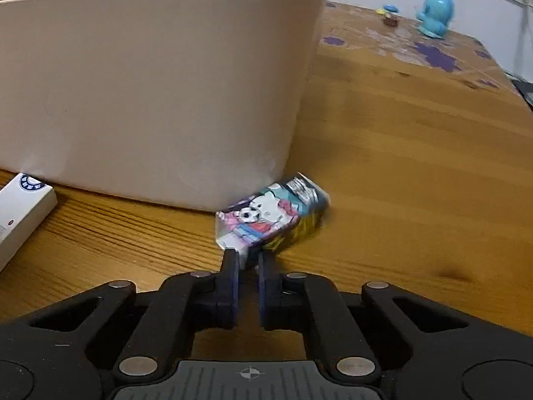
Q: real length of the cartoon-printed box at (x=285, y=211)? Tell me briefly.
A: Around 5.7 centimetres, longest side.
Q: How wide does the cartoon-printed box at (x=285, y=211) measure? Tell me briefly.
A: 2.9 centimetres, roughly.
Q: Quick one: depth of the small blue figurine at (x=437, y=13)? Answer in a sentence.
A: It's about 42.3 centimetres away.
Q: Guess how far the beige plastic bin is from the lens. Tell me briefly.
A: About 12.5 centimetres from the camera.
